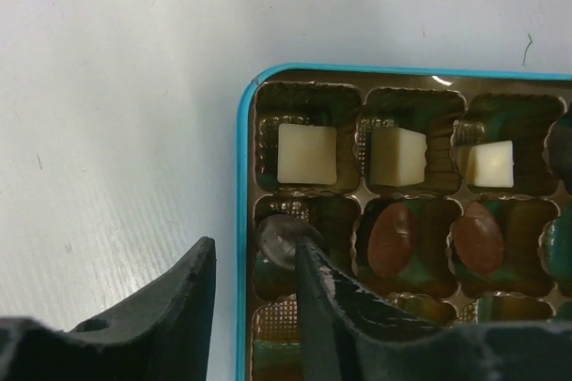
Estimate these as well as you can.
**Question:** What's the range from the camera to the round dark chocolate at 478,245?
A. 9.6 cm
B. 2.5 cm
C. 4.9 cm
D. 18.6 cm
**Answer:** D

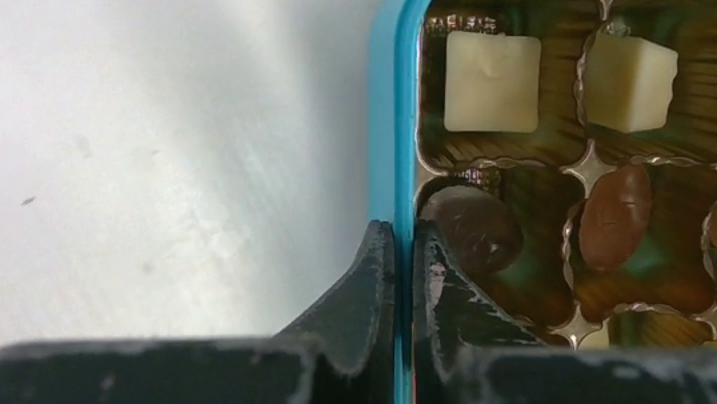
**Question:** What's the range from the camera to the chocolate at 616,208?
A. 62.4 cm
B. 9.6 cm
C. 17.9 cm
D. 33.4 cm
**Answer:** C

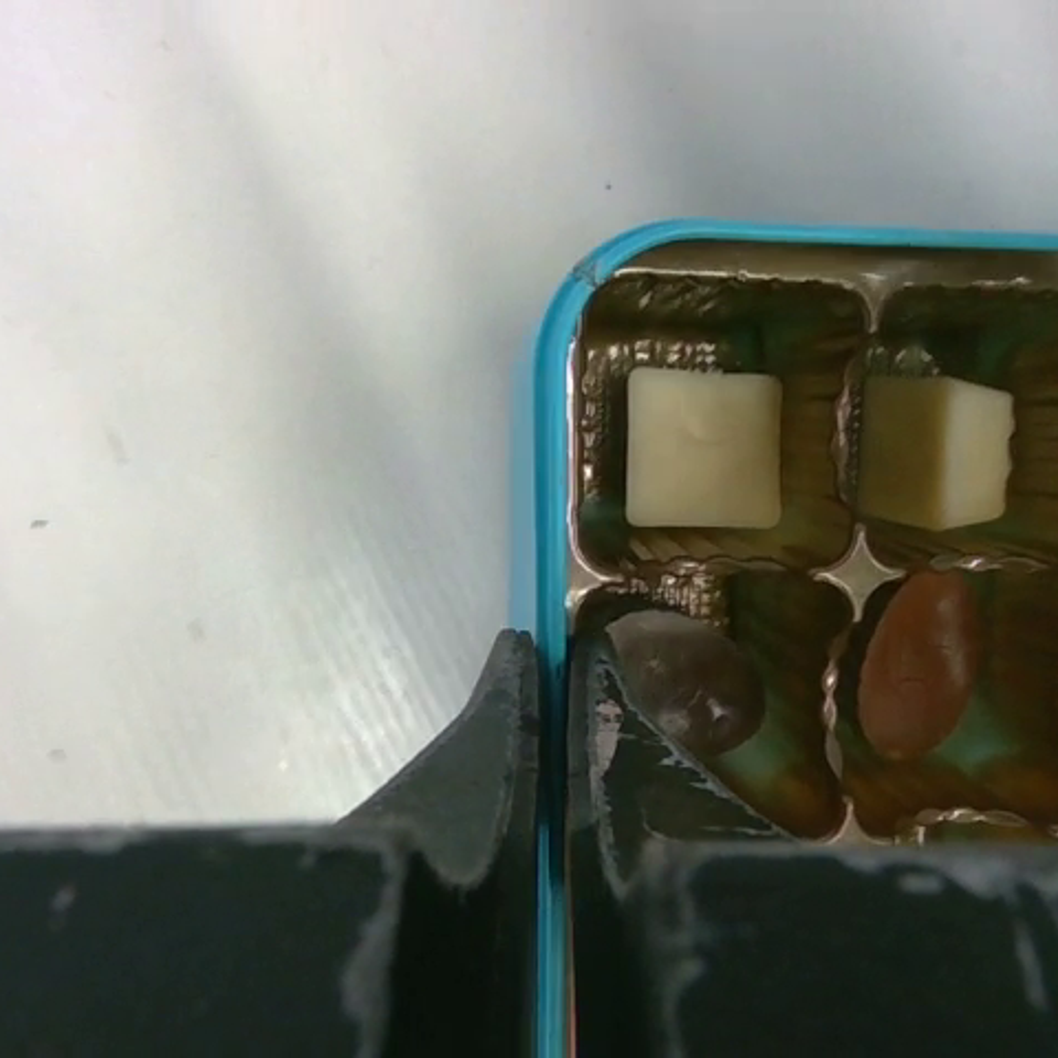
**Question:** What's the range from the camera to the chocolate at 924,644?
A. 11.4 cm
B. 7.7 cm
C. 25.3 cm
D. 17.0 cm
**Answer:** D

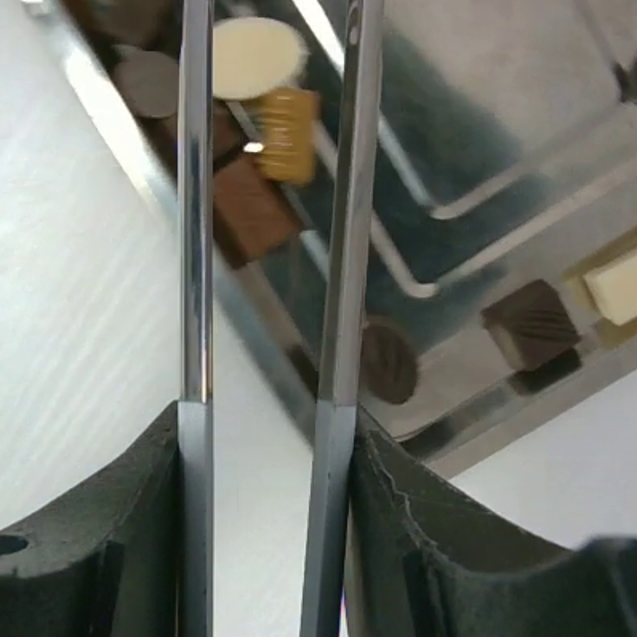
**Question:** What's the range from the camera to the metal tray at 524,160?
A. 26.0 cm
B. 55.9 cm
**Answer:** A

